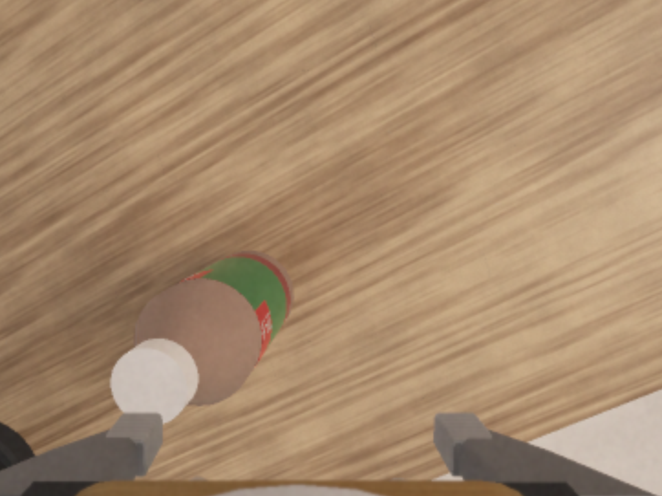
what is distance of the spot at (501, 165) to the camera 14.0 inches.
How far away from the viewer does the spot at (330, 262) sit? 14.6 inches.
depth from camera for the bottle at pixel (203, 335) 9.3 inches.
Identify the one closer to the camera: the spot at (620, 165) or the spot at (589, 436). The spot at (620, 165).
camera to the spot at (646, 75) distance pls 13.5 inches.
